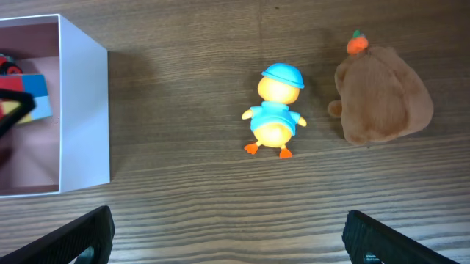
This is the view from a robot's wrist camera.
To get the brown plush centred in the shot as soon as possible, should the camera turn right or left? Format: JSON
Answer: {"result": "right"}
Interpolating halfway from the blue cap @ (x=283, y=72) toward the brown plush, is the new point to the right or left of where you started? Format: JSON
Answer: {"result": "right"}
